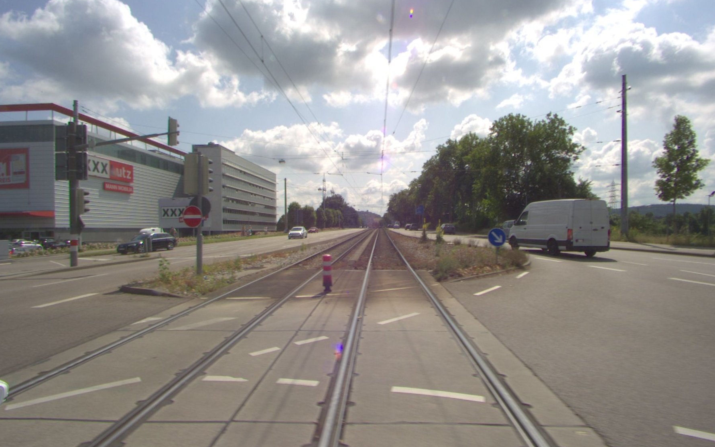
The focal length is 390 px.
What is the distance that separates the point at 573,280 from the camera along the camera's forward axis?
1032 centimetres

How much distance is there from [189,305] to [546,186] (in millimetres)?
40651

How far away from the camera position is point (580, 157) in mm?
45563

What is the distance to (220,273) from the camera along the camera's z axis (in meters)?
12.5

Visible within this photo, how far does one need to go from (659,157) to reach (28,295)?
34561mm

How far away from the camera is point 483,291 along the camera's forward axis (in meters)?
8.86

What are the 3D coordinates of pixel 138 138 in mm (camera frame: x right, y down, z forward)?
(-9579, -3546, 17256)

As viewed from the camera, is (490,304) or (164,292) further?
(164,292)

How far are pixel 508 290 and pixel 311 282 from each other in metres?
4.93

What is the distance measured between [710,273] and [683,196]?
59.2ft

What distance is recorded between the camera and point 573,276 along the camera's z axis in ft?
36.3

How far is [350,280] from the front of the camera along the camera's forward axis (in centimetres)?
1068

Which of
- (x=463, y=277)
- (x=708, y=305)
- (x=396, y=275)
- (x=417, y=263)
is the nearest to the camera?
(x=708, y=305)

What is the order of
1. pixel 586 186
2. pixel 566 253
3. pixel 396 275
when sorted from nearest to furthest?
pixel 396 275
pixel 566 253
pixel 586 186

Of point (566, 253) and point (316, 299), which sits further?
point (566, 253)

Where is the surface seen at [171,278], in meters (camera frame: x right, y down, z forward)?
(-4.83, 1.37, 10.24)

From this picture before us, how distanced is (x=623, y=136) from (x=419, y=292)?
29999mm

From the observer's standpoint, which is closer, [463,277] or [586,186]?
[463,277]

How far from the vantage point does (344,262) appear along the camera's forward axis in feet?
55.6

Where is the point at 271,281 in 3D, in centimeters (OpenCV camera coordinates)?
(-230, 151, 1051)

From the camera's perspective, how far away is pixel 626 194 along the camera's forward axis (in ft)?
99.3

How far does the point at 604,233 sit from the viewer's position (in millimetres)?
16774

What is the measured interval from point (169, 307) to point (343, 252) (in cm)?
1691
